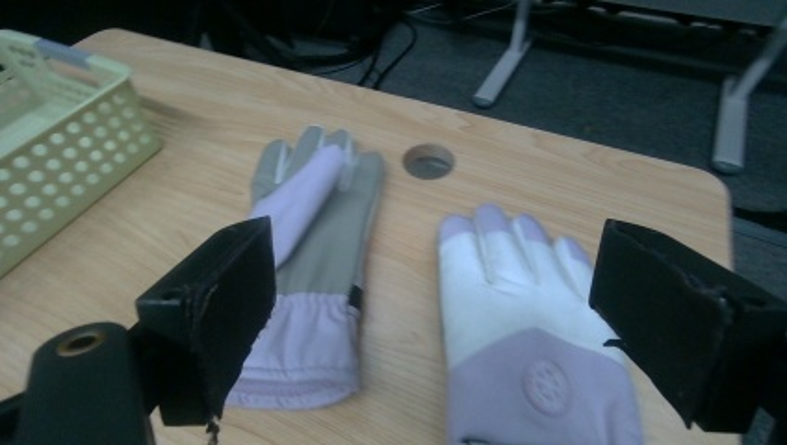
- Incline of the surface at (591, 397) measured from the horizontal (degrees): 14
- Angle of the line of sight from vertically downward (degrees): 38
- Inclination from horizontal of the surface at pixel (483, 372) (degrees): 18
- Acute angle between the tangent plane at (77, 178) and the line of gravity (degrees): 2
